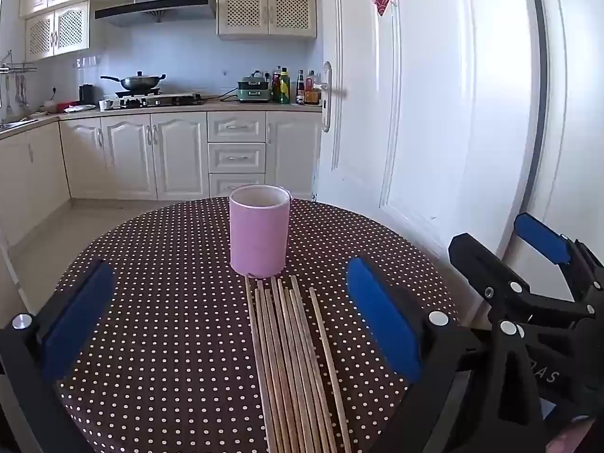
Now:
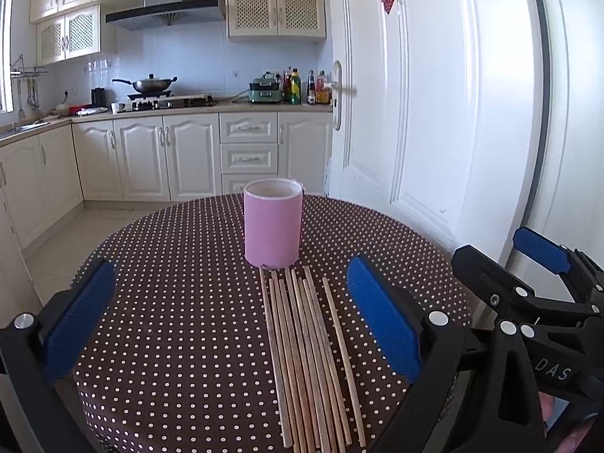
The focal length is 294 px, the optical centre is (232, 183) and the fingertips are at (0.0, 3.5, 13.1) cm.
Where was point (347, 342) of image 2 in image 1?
[334, 355]
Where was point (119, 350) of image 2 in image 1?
[104, 360]
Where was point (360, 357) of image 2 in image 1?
[347, 371]
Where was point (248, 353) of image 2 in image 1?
[233, 364]
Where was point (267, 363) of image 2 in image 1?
[253, 377]
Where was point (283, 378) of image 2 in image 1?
[269, 393]
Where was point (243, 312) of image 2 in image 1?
[229, 322]
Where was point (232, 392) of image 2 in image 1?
[218, 407]
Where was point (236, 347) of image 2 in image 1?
[221, 359]
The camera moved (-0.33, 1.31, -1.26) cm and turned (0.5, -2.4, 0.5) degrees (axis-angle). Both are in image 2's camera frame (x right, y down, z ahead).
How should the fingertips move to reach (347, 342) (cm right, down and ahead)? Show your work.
In image 1: (334, 355)
Lens distortion: too large to triangulate
Depth ≈ 28.9 cm
Right of the camera ≈ 13.5 cm
Down from the camera ≈ 18.6 cm
From the fingertips = (right, down, depth) - fingertips = (13.5, 18.6, 28.9) - (0.0, 3.5, 13.1) = (13.5, 15.1, 15.8) cm
Between the fingers? no
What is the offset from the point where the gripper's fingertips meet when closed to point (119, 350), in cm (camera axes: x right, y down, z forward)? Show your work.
In image 1: (104, 360)
Lens distortion: too large to triangulate
Depth ≈ 28.5 cm
Right of the camera ≈ -13.2 cm
Down from the camera ≈ 19.5 cm
From the fingertips = (right, down, depth) - fingertips = (-13.2, 19.5, 28.5) - (0.0, 3.5, 13.1) = (-13.2, 16.0, 15.4) cm
Between the fingers? no
